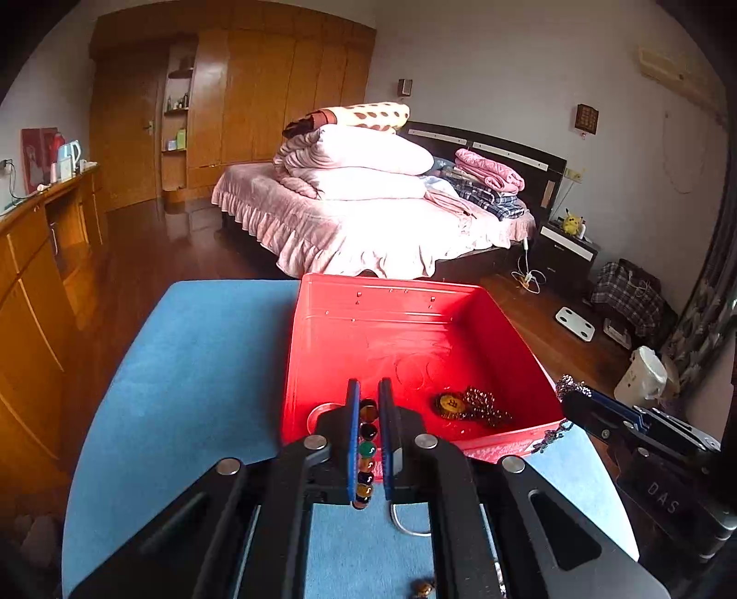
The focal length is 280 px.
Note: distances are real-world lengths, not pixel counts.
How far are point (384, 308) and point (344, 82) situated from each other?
12.869 ft

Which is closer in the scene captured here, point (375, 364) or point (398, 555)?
point (398, 555)

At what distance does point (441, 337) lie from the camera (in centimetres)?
38.7

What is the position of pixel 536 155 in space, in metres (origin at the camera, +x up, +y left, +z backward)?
(1.385, -1.466, -1.870)

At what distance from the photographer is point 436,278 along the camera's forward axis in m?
1.374

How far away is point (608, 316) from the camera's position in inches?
62.81

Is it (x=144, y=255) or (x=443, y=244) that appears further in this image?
(x=144, y=255)

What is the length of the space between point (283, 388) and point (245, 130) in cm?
339.2

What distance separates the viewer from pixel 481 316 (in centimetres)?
37.6

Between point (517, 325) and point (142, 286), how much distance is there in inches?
85.92

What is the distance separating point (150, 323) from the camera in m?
0.313

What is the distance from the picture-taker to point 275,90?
94.75 inches

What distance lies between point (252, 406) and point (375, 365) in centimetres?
14.7

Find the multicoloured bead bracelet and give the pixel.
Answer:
(366, 454)

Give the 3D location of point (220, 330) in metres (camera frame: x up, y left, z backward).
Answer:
(-0.020, 0.191, -0.331)

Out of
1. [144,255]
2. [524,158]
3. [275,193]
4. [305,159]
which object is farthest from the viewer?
[524,158]

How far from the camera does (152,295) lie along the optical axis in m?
1.216

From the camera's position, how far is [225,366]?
0.943ft
